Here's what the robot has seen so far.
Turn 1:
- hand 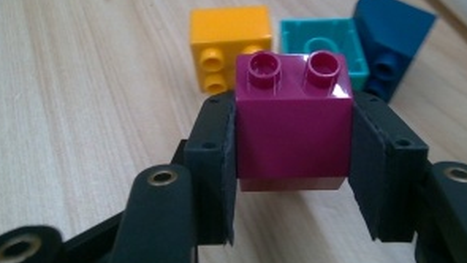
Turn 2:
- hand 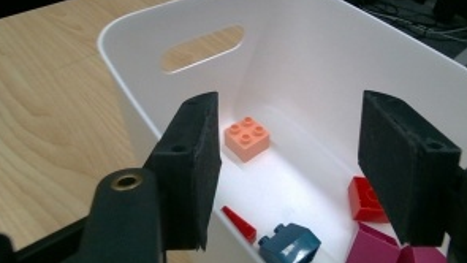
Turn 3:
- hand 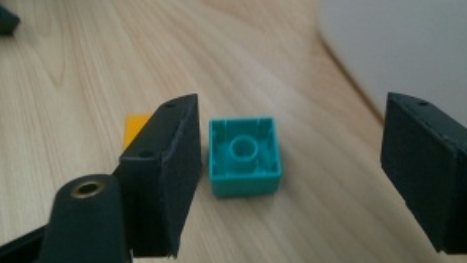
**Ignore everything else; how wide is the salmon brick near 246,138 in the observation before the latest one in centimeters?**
3.7 centimeters

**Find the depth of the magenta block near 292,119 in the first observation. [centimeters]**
8.4 centimeters

